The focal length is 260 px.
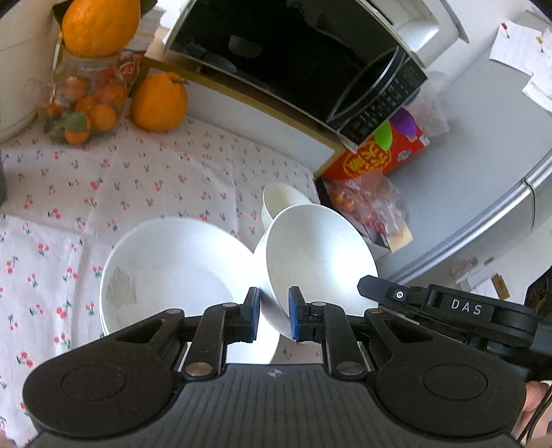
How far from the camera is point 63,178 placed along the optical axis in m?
0.228

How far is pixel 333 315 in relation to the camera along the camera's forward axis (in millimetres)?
97

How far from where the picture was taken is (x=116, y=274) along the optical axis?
0.192 meters

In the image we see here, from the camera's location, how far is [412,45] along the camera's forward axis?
0.350 metres

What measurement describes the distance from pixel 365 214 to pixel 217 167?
1.658ft

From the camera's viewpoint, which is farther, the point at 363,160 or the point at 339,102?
the point at 363,160

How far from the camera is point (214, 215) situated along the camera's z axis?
13.84 inches

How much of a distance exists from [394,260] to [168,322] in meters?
0.898

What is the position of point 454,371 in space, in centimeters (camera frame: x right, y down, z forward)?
(4.7, 3.6, 4.7)

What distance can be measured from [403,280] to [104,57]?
957 mm

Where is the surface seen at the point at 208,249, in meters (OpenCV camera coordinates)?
(-0.070, 0.016, 0.269)

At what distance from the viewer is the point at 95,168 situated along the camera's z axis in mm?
263

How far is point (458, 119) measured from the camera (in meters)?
0.669

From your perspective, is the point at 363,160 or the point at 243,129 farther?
the point at 363,160

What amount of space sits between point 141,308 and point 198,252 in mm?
87

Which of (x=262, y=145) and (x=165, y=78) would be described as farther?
(x=262, y=145)

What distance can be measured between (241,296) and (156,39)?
56.3cm

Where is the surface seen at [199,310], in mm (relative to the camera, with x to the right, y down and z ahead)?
(-74, 76, 243)

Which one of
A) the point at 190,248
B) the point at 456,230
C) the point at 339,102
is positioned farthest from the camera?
the point at 456,230

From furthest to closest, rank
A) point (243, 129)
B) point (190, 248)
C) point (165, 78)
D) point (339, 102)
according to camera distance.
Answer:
1. point (243, 129)
2. point (339, 102)
3. point (165, 78)
4. point (190, 248)

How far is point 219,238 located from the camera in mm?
272

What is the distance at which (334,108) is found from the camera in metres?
0.464

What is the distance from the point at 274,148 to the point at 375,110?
0.246 meters
